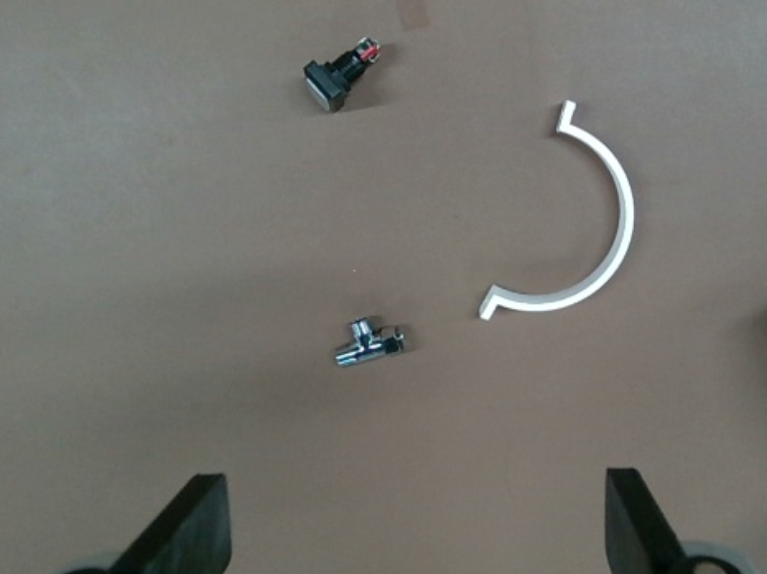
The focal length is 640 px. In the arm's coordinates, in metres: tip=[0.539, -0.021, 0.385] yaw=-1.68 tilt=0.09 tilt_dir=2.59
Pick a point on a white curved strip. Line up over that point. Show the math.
White curved strip: pixel (501, 298)
Spot straight below the gripper: (466, 241)
Gap right in the image: about 0.029 m
Gap up in the image: about -0.046 m
Image right, in the arm's axes = (cos(yaw), sin(yaw)) = (cos(-1.68), sin(-1.68)) = (-0.109, -0.994)
Image up, in the arm's axes = (-sin(yaw), cos(yaw)) = (0.994, -0.109)
Move = gap right * image right + gap up * image up = 0.029 * (-0.109, -0.994) + (-0.046) * (0.994, -0.109) = (-0.049, -0.024) m
New position = tip + move = (0.539, -0.021) + (-0.049, -0.024) = (0.490, -0.045) m
Distance to move = sqrt((-0.049)^2 + (-0.024)^2) = 0.055 m
Lined up to begin with (within 0.02 m)? 0.055 >= 0.02, so no
